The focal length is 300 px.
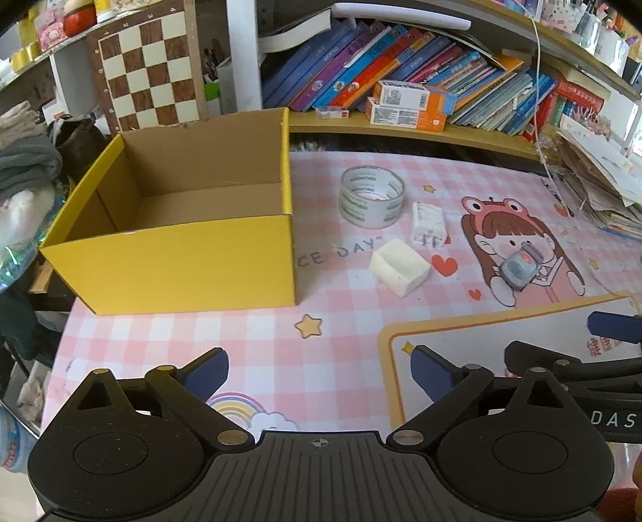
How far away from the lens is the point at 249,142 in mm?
354

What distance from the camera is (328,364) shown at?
257mm

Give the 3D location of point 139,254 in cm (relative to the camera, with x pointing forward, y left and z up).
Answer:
(20.7, 14.5, 1.8)

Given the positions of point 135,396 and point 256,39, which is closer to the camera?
point 135,396

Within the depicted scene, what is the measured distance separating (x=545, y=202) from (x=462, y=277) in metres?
0.327

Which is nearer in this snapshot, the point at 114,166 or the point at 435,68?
the point at 114,166

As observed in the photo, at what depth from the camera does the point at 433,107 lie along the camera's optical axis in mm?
447

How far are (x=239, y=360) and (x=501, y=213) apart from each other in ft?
1.410

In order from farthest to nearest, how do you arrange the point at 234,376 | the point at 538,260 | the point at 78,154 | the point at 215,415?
the point at 78,154
the point at 538,260
the point at 234,376
the point at 215,415

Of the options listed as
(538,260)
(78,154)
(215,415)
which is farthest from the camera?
(78,154)

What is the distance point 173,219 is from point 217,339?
19.7cm

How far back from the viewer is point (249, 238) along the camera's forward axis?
0.693ft

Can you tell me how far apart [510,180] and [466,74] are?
0.228 meters

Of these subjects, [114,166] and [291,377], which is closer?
[291,377]

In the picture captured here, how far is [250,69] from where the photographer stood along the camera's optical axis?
35.9 cm

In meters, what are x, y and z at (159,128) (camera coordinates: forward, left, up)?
(0.312, 0.211, 0.194)

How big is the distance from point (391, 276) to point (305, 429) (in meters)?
0.166

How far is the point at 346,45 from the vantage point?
0.407 m

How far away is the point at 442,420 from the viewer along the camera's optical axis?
0.064m

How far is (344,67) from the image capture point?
43.5 centimetres

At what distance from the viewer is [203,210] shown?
1.232ft

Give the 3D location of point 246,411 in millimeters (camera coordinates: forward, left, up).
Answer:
(227, 63, -112)

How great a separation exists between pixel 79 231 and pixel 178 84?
0.214 m
